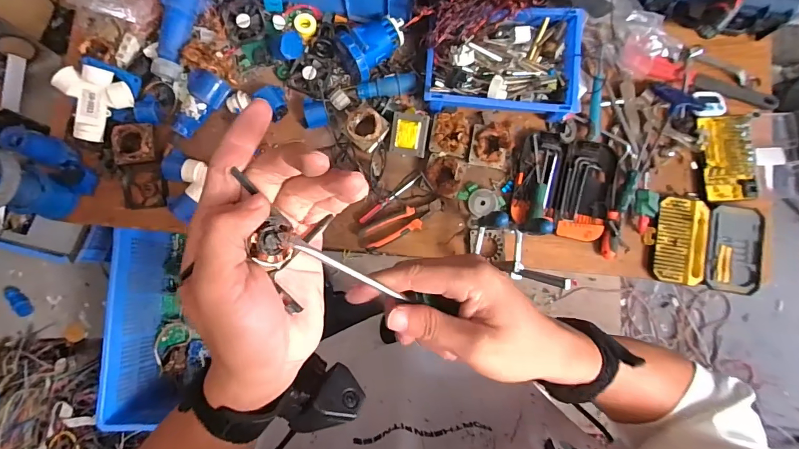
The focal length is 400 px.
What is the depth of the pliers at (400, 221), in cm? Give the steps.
Opposite edges: (358, 241), (442, 204)
Actual span across the line of sight ≈ 19.5 cm
Apparent span = √((442 − 358)² + (241 − 204)²) = 92 px
Distance from the camera = focal length × actual span ÷ apparent span = 400 × 19.5 ÷ 92 = 84.8 cm
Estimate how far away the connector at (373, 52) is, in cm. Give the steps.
Opposite edges: (340, 62), (403, 36)
Actual span across the line of sight ≈ 14.4 cm
Apparent span = √((403 − 340)² + (62 − 36)²) = 68 px
Distance from the camera = focal length × actual span ÷ apparent span = 400 × 14.4 ÷ 68 = 84.7 cm
